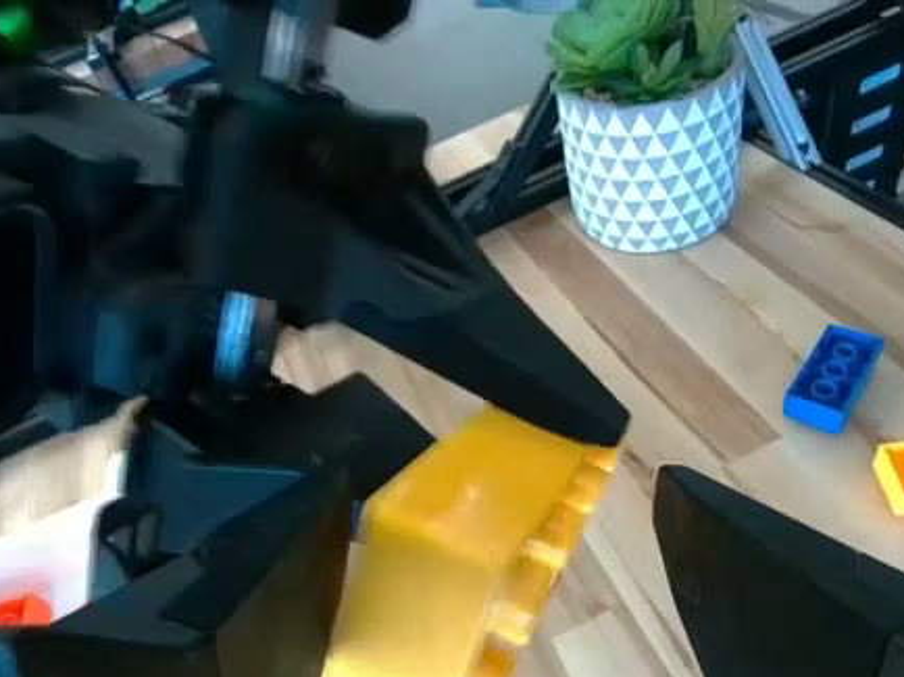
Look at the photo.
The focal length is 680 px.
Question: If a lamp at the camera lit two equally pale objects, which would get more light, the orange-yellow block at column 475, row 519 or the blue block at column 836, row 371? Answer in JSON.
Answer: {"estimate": "the orange-yellow block"}

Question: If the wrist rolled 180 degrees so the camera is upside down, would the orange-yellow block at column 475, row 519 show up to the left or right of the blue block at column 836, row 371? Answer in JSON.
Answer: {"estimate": "right"}

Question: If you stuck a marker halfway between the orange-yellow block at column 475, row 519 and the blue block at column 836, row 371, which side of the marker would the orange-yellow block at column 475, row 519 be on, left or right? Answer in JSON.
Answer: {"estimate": "left"}

